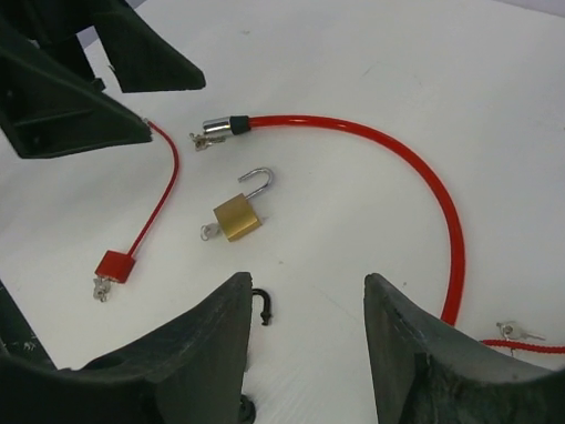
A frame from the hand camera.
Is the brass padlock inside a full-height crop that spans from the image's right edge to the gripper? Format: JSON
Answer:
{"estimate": "no"}
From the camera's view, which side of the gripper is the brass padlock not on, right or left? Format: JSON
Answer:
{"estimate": "right"}
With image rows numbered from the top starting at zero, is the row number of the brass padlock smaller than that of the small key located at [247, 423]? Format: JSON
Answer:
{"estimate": "yes"}
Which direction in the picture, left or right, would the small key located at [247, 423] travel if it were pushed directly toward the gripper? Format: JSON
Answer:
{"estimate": "right"}
